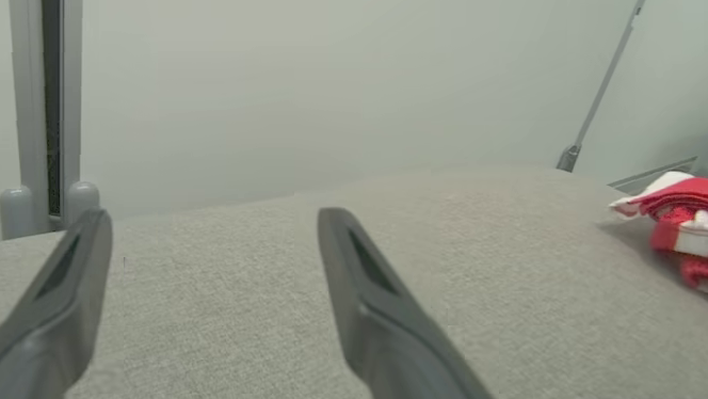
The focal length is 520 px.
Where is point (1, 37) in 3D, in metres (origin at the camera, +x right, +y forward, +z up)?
(-0.346, 0.454, 0.163)

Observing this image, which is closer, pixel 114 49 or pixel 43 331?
pixel 43 331

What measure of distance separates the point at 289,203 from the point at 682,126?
1.354 meters

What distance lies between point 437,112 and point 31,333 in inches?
34.69

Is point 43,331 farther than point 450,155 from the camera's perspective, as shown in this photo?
No

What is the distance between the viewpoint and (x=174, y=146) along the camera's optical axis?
25.02 inches

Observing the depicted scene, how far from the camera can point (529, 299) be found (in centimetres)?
33.2

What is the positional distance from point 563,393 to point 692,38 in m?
1.249

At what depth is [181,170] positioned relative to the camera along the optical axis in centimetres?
66.2

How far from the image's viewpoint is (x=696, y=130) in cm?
151.1

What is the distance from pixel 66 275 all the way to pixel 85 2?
0.515 metres

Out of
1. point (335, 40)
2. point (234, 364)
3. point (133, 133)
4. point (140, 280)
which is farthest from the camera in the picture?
point (335, 40)

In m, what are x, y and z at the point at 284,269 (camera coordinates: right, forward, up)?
(-0.040, 0.303, -0.040)

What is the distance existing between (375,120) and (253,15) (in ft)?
0.927

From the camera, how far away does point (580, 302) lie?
0.341 m

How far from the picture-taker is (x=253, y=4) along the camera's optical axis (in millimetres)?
612

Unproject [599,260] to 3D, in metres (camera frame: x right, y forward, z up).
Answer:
(0.164, 0.403, -0.042)

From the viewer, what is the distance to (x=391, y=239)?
366 mm

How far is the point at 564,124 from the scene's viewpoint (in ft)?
3.811

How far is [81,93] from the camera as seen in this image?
0.528 meters

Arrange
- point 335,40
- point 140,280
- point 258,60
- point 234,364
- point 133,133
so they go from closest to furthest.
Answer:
point 234,364 → point 140,280 → point 133,133 → point 258,60 → point 335,40

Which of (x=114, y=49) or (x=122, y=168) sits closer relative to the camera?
(x=114, y=49)

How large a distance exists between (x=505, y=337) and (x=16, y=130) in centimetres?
51.0
